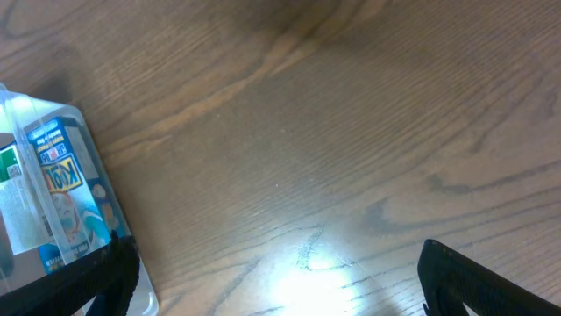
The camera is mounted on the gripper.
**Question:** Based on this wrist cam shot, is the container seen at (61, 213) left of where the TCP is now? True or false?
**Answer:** true

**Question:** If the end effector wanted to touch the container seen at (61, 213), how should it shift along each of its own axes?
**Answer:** 263 millimetres left / 133 millimetres down / 208 millimetres forward

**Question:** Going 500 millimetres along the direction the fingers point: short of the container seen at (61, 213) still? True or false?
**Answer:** false

